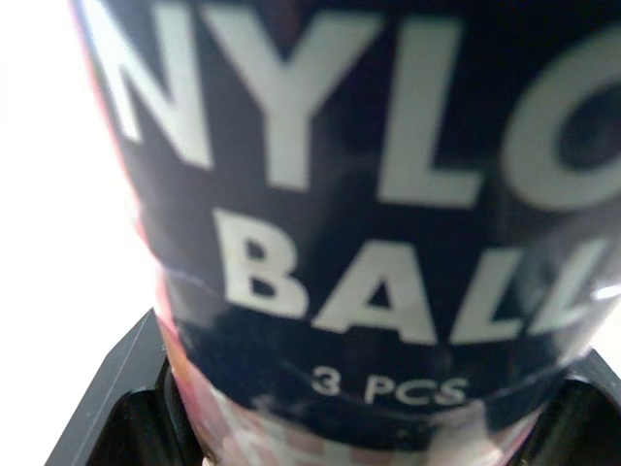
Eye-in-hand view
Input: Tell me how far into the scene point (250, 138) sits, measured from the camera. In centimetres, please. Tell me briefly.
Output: Around 3.7 cm.
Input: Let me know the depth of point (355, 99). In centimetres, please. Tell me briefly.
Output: Close to 3.3 cm.
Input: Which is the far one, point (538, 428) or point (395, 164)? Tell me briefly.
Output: That's point (538, 428).
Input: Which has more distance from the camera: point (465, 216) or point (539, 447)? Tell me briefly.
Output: Point (539, 447), I'd say.
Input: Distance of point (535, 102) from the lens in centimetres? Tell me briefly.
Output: Point (535, 102) sits about 3.2 cm away.
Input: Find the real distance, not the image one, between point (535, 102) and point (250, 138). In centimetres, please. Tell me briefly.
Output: I'd say 2.5 cm.
